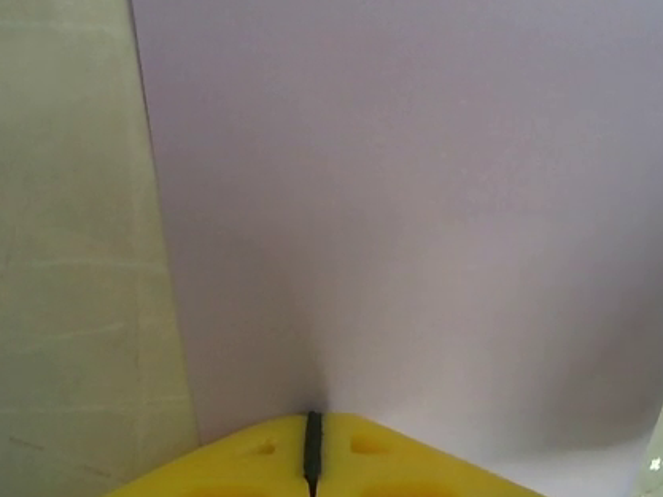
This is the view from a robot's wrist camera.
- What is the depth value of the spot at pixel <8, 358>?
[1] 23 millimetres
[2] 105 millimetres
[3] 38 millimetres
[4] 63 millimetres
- 4
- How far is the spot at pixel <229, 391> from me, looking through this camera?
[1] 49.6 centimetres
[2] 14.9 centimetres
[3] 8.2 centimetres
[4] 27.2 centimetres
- 3
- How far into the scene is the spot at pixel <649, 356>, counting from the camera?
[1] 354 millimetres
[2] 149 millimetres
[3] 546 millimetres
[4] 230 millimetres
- 2
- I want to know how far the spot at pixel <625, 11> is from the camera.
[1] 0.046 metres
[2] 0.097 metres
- 2
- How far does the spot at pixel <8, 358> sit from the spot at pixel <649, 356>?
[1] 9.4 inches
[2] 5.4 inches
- 2
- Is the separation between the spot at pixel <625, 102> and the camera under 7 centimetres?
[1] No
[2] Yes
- 1
